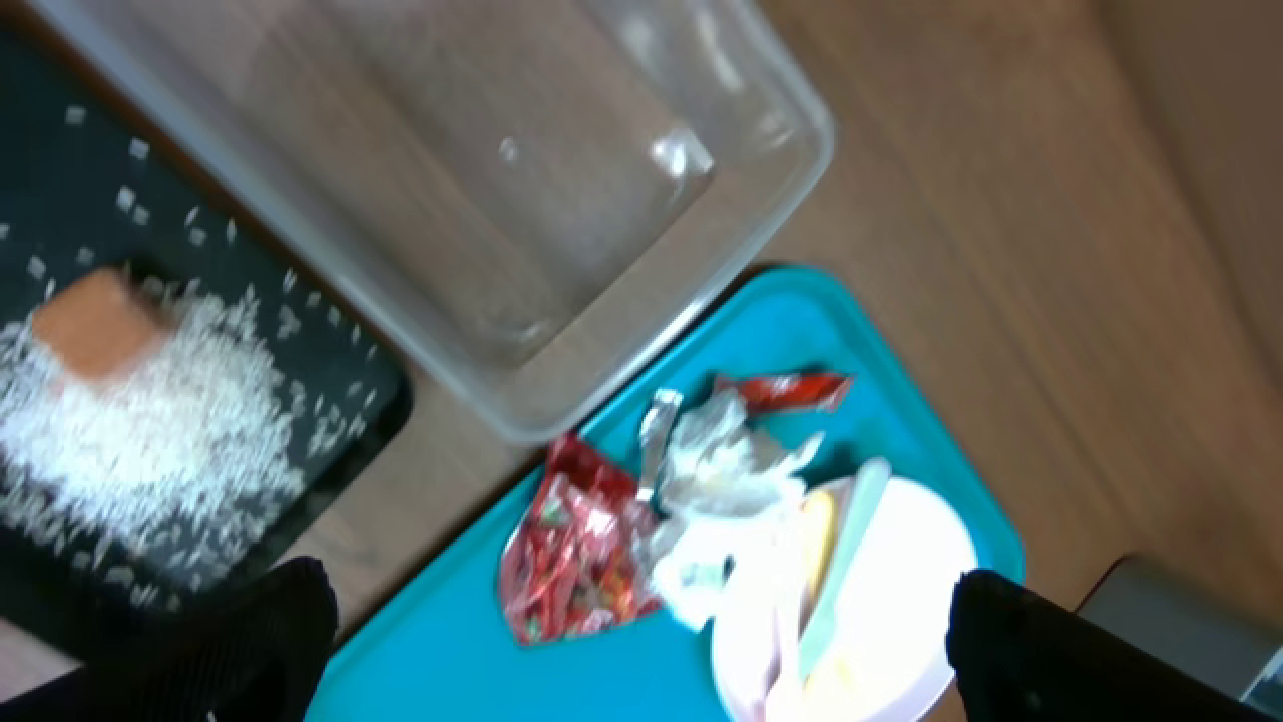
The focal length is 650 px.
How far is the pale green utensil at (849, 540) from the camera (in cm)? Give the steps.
Real size ≈ 14.7 cm
Endpoints: (800, 678), (879, 457)
Size in pixels = √((879 − 800)² + (678 − 457)²) = 235 px
Distance = focal length × real size / size in pixels = 650 × 14.7 / 235 = 40.7 cm
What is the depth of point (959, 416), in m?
0.43
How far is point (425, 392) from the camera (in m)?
0.34
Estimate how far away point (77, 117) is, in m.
0.28
